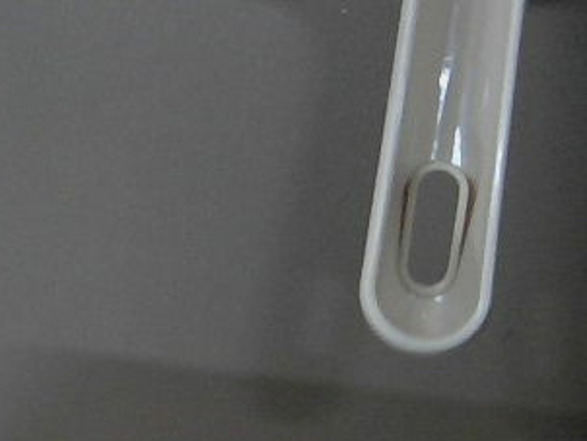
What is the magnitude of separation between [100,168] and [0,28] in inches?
2.47

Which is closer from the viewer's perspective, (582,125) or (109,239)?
(582,125)

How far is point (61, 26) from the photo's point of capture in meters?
0.318

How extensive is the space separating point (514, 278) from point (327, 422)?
0.080m

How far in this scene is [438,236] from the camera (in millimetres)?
310

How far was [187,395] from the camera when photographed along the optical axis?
327mm

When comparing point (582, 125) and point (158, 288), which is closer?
point (582, 125)

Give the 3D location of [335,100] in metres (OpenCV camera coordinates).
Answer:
(0.014, -0.040, 0.310)

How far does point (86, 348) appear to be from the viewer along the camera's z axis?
33.0 cm

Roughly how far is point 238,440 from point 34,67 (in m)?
0.155

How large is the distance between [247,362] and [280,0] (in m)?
0.126

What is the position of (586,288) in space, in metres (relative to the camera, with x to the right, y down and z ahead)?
(0.093, 0.022, 0.307)

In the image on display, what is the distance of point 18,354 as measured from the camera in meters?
0.333

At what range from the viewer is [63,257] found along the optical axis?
32.7 centimetres

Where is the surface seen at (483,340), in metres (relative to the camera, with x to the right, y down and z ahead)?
(0.062, 0.040, 0.312)

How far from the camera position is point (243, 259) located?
1.048 ft

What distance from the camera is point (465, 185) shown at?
0.303 metres

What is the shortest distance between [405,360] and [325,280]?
0.125ft

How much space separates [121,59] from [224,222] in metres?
0.068

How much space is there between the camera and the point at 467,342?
313mm
